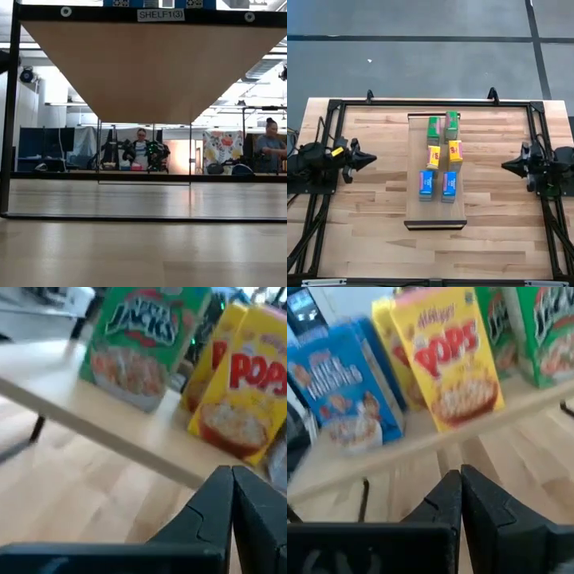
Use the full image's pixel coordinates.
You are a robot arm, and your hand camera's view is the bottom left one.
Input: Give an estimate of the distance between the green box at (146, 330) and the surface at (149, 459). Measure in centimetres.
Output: 11.5 cm
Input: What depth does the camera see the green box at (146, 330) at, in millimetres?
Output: 274 mm
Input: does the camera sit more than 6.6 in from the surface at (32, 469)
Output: yes
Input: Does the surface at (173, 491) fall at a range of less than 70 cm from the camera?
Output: yes
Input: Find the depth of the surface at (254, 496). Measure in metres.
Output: 0.077 m
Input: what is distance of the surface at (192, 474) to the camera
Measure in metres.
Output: 0.226 m
